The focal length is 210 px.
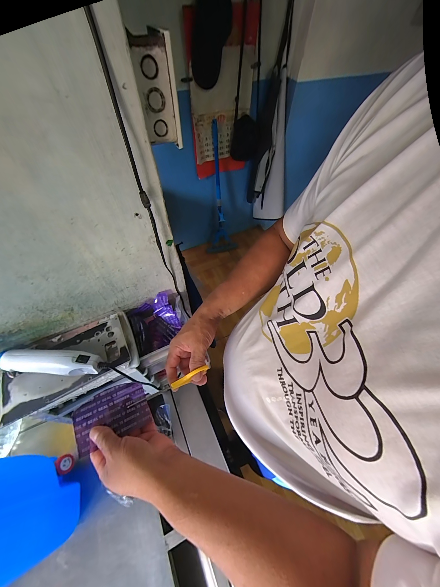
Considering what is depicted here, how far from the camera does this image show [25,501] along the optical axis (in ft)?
1.142

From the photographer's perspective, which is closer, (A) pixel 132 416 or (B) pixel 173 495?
(B) pixel 173 495

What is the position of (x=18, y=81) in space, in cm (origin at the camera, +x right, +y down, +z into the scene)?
(-19.9, -20.9, 20.4)

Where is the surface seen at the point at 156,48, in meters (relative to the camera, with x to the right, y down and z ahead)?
(-0.075, -0.290, 0.246)

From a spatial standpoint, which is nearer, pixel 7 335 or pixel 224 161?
pixel 7 335

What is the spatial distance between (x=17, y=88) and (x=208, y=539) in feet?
1.594

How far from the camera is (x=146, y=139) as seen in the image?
27.9cm

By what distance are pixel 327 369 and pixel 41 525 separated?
58.2 cm

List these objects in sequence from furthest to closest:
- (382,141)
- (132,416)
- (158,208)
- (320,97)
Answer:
(320,97) → (158,208) → (132,416) → (382,141)

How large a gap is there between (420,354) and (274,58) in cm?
152.3

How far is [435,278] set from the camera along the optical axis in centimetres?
13.5

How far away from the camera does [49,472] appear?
42.2 cm

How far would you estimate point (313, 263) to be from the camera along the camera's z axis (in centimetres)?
21.9

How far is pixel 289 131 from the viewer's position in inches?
50.51

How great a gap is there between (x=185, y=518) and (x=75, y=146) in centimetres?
43.7

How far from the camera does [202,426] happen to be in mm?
588

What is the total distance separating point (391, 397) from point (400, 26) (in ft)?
6.319

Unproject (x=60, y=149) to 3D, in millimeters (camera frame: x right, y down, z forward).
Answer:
(-192, -173, 249)

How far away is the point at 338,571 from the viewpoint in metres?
0.184

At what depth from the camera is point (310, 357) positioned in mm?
220

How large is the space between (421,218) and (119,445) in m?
0.378

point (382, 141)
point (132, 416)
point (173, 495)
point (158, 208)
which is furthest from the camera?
point (158, 208)

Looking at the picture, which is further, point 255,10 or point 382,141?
point 255,10
